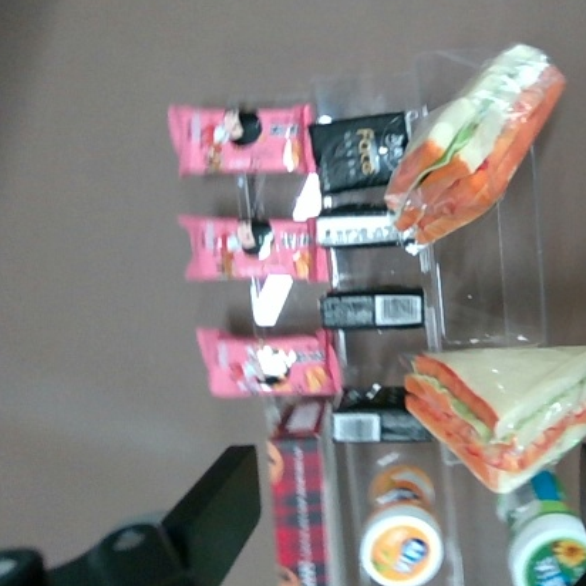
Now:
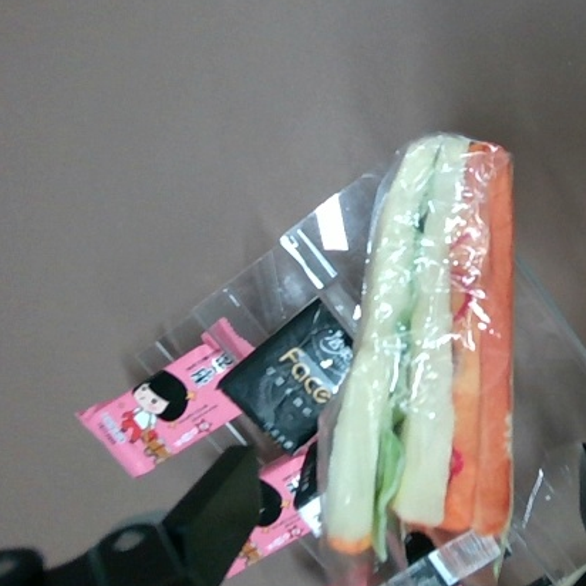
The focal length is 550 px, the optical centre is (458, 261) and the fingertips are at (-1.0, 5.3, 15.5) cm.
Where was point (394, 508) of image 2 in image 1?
[459, 153]
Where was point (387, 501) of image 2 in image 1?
[456, 147]
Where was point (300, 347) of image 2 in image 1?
[373, 132]
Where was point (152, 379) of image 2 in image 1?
[243, 112]
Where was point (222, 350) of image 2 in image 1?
[300, 120]
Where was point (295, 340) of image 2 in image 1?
[373, 125]
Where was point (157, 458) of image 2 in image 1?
[209, 167]
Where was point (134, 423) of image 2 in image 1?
[211, 134]
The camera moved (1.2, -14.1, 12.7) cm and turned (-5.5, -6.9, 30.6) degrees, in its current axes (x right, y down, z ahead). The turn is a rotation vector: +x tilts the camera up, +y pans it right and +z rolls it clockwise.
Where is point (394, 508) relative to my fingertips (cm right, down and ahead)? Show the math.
Match in image 1: (459, 153)
Lens distortion: small
Corrected for the turn = (459, 153) rotated by (5.5, 6.9, -30.6) degrees = (452, 97)
Shift in y = 97 − 508 = -411 px
Pixels from centre = 97 − 261 = -164 px
Depth = (focal length × move down − pixels from centre × move ahead) ÷ shift = (550 × (-14.1) − (-164) × 12.7) ÷ (-411) = (-7755 − (-2082.8)) ÷ (-411) = -5672.2 ÷ (-411) = 13.8 cm
Right of the camera = (x − centre x) × depth ÷ focal length = (394 − 458) × 13.8 ÷ 550 = -1.6 cm
Down from the camera = (y − centre y) × depth ÷ focal length = (508 − 261) × 13.8 ÷ 550 = 6.2 cm
Offset = (right, down, depth) − fingertips = (-1.6, 6.2, 13.8) − (-1.0, 5.3, 15.5) = (-0.6, 0.9, -1.7) cm
Between the fingers? yes
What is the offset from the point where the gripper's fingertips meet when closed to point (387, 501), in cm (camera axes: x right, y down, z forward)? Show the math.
Match in image 1: (456, 147)
Lens distortion: small
Corrected for the turn = (456, 147) rotated by (5.5, 6.9, -30.6) degrees = (447, 93)
Shift in y = 93 − 501 = -408 px
Pixels from centre = 93 − 261 = -168 px
Depth = (focal length × move down − pixels from centre × move ahead) ÷ shift = (550 × (-14.1) − (-168) × 12.7) ÷ (-408) = (-7755 − (-2133.6)) ÷ (-408) = -5621.4 ÷ (-408) = 13.8 cm
Right of the camera = (x − centre x) × depth ÷ focal length = (387 − 458) × 13.8 ÷ 550 = -1.8 cm
Down from the camera = (y − centre y) × depth ÷ focal length = (501 − 261) × 13.8 ÷ 550 = 6.0 cm
Offset = (right, down, depth) − fingertips = (-1.8, 6.0, 13.8) − (-1.0, 5.3, 15.5) = (-0.8, 0.7, -1.7) cm
Between the fingers? yes
